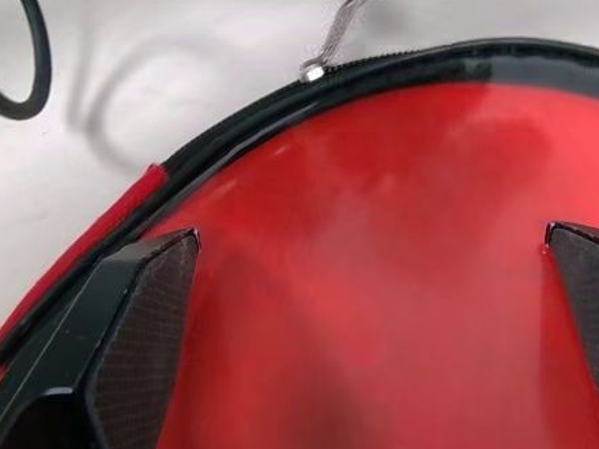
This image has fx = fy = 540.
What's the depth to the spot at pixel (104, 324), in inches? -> approx. 3 in
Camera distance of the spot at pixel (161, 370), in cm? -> approx. 8 cm
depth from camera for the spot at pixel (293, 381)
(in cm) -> approx. 10 cm
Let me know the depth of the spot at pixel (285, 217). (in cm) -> approx. 12 cm
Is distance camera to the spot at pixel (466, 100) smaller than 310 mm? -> yes
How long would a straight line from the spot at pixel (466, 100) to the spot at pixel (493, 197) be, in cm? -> approx. 3 cm
